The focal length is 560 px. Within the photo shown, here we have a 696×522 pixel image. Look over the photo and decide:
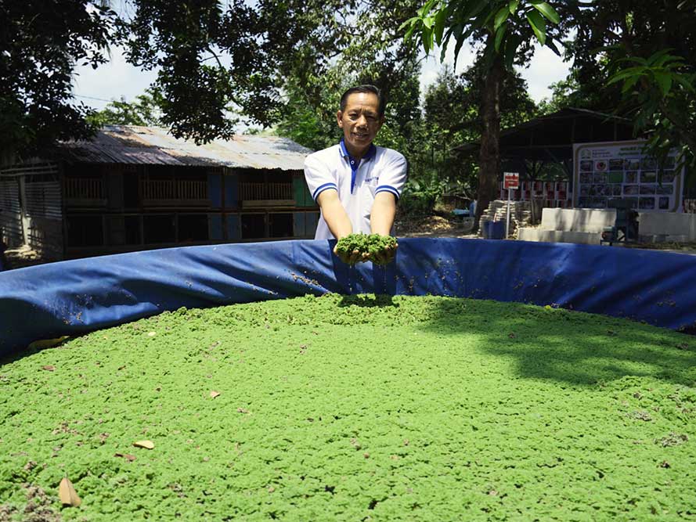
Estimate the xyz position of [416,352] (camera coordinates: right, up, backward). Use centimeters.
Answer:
(30, -39, -242)

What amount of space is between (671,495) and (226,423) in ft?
4.03

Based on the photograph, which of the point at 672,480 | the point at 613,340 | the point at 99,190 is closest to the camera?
the point at 672,480

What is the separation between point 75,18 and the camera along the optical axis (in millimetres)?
7138

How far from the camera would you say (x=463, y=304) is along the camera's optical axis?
3.27 meters

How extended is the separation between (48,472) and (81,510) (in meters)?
0.20

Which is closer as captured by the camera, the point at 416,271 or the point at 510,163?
the point at 416,271

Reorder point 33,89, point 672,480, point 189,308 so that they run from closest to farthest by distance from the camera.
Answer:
1. point 672,480
2. point 189,308
3. point 33,89

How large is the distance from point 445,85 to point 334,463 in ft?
68.8

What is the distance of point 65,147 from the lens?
935cm

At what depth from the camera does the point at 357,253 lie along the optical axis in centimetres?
276

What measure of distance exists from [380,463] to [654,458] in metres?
0.78

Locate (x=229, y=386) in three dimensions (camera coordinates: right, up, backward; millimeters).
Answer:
(-432, -458, -2043)

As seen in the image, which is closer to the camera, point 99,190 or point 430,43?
point 430,43

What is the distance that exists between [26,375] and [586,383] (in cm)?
215

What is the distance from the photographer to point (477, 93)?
17226 mm

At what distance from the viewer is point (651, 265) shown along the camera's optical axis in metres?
3.10

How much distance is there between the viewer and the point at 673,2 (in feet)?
11.5

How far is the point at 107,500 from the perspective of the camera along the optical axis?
53.4 inches

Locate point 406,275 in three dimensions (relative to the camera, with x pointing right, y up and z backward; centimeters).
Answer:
(39, -9, -368)

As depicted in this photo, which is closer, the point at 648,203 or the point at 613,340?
the point at 613,340

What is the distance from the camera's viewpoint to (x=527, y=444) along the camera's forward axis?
1615 millimetres

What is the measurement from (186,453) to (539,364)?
1.43 m
